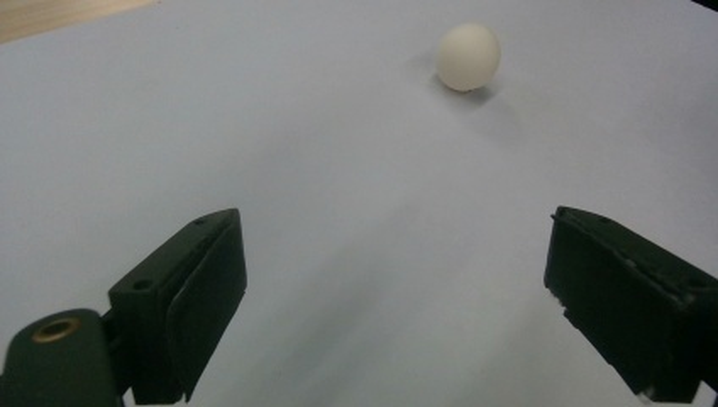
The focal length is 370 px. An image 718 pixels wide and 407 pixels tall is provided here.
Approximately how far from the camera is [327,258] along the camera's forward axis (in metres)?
0.170

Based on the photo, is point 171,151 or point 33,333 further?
point 171,151

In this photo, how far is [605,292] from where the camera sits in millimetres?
65

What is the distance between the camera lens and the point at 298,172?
0.643ft

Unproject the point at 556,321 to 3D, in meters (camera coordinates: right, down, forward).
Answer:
(0.088, 0.052, 0.163)

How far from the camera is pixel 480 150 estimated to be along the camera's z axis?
21.7 centimetres

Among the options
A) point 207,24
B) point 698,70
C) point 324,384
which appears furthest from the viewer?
point 698,70

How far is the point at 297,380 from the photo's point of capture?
14.1 cm

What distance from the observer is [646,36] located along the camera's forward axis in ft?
1.011

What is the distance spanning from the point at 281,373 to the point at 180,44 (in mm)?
220

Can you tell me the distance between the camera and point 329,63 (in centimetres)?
24.8

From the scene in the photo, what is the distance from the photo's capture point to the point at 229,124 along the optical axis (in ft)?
0.688

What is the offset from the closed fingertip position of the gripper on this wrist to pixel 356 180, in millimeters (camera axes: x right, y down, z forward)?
(-11, -20, 82)

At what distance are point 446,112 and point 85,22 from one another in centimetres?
25.0

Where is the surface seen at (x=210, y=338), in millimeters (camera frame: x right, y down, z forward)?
(-32, 29, 79)

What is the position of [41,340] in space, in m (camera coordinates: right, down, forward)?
(-0.051, 0.022, 0.059)

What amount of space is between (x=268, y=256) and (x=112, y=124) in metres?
0.122

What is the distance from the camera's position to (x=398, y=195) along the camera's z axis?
19.3cm

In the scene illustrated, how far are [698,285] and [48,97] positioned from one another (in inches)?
11.21

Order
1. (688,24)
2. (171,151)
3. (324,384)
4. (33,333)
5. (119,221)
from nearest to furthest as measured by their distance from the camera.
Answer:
(33,333)
(324,384)
(119,221)
(171,151)
(688,24)

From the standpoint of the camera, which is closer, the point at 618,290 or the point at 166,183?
the point at 618,290

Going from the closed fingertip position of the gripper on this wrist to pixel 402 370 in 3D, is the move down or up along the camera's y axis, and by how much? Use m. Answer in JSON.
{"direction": "down", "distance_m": 0.059}

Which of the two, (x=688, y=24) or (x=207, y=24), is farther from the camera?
(x=688, y=24)

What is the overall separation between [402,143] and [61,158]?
0.590 ft

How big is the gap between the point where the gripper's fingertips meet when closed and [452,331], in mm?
71

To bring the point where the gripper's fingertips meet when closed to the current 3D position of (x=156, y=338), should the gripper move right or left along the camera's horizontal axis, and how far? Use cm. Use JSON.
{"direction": "left", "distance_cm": 4.5}
